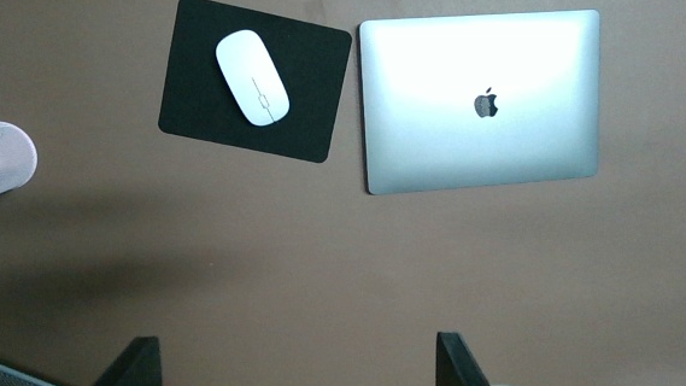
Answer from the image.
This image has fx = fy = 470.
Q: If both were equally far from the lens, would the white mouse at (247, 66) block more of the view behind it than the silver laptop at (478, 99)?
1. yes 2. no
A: 2
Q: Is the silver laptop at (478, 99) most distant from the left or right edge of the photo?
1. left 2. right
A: 1
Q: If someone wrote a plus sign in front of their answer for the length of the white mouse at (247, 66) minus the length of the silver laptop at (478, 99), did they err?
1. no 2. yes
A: 2
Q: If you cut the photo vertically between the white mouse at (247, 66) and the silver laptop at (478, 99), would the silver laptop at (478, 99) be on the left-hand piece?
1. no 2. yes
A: 1
